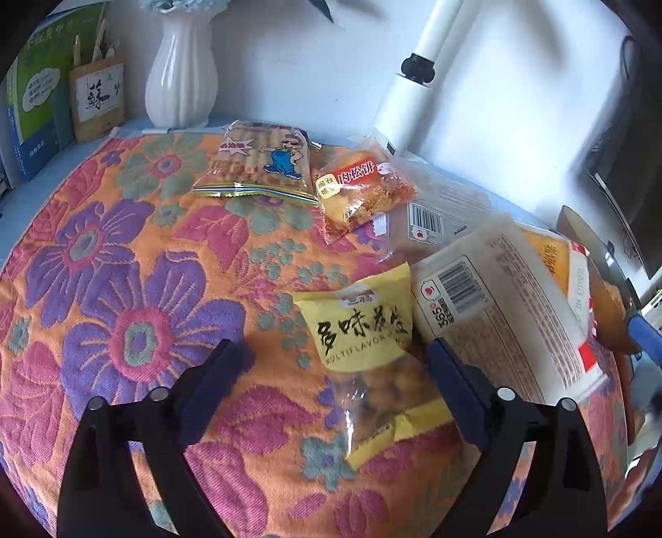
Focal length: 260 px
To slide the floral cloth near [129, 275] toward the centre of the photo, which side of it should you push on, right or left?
Left

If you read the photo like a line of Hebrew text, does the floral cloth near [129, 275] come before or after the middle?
After

